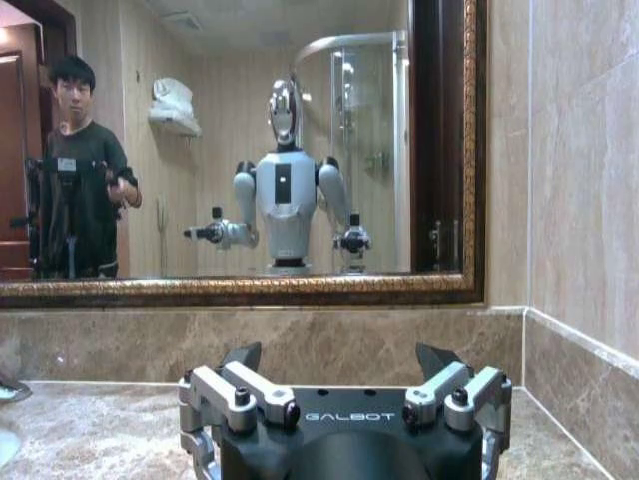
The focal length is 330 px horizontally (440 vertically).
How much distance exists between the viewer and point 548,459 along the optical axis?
18.43 inches

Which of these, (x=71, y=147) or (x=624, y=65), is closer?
(x=624, y=65)

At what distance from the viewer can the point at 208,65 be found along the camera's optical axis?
3.208m

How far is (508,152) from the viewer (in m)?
0.649

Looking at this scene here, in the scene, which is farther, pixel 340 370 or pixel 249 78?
pixel 249 78

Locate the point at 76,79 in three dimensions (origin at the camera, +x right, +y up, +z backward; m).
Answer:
(-1.231, 0.627, -1.603)

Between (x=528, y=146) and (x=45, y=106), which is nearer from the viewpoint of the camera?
(x=528, y=146)

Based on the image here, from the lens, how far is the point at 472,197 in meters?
0.622

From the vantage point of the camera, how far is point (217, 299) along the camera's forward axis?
27.68 inches

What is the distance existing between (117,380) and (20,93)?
2.195 metres

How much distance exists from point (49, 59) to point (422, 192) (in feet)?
7.409

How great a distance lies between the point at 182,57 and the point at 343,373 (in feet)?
9.882

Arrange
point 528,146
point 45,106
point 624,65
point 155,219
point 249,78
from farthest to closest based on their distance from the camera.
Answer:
point 249,78 → point 155,219 → point 45,106 → point 528,146 → point 624,65

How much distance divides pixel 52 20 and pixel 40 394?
221.2cm

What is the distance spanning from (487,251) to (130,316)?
2.554 ft

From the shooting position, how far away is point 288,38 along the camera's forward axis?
3.018 m

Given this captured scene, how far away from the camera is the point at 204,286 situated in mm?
688

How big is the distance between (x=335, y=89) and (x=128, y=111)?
1.482 metres

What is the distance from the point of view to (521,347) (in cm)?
65.6

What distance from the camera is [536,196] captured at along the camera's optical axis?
63.3 cm

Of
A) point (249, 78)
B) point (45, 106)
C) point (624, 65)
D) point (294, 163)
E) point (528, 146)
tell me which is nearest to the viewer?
point (624, 65)

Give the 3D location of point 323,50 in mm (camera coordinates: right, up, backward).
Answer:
(5, 1108, -2432)

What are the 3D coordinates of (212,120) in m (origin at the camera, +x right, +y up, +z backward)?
(-1.110, 0.950, -3.232)
